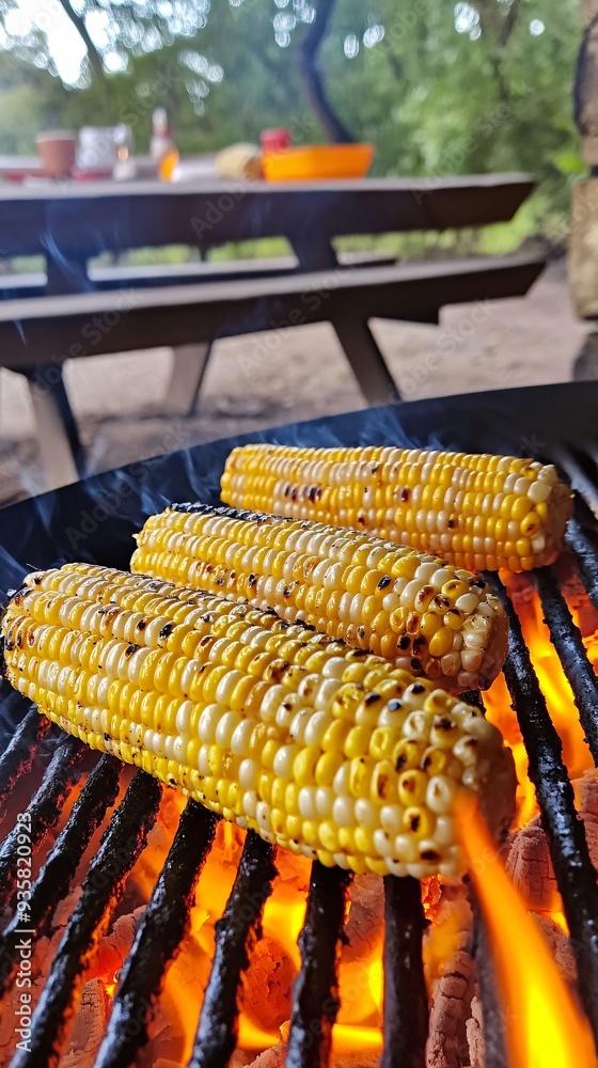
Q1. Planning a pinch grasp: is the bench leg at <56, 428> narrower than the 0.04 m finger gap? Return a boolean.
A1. False

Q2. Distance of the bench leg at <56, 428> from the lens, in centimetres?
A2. 226.5 cm

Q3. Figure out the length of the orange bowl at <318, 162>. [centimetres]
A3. 34.2 cm

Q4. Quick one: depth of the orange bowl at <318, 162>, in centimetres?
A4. 312.4 cm

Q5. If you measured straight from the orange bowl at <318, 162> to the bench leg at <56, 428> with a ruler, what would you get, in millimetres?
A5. 1385 mm

